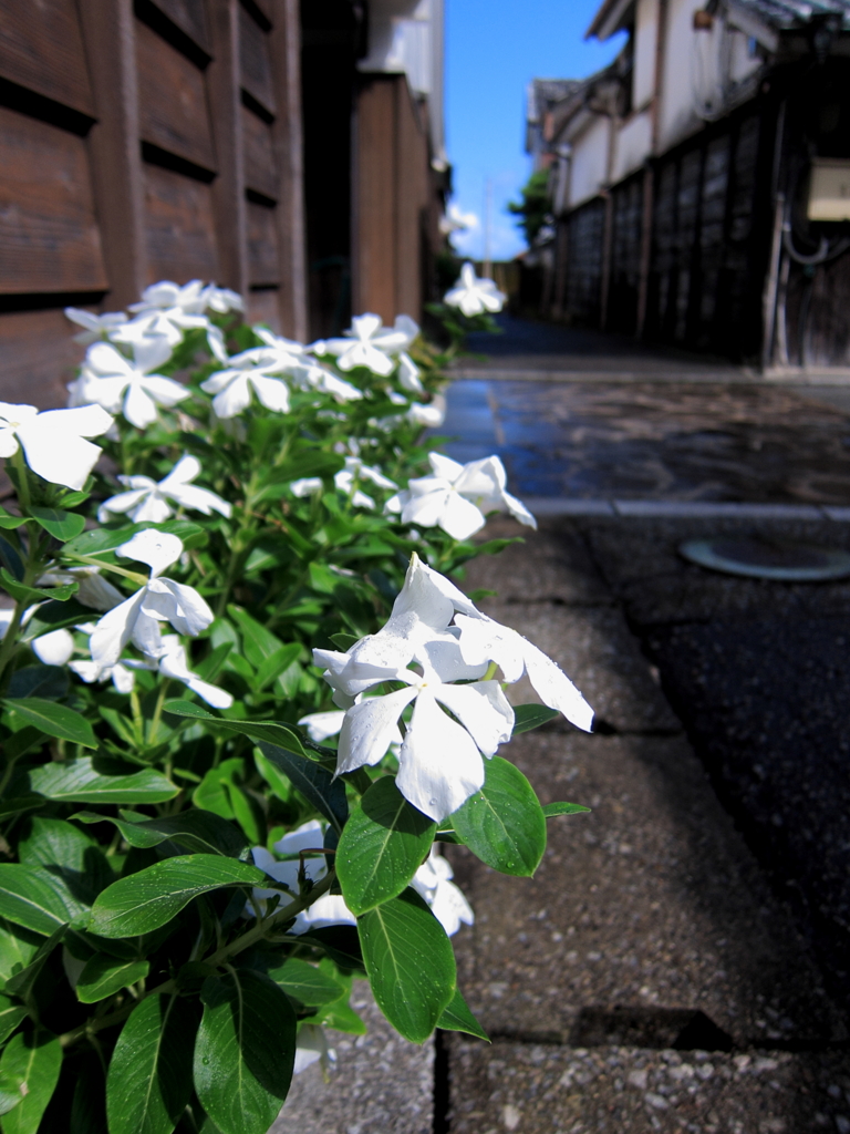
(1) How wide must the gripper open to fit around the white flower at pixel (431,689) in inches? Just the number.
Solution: 1.8
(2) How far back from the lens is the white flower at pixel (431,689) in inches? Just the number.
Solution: 11.2
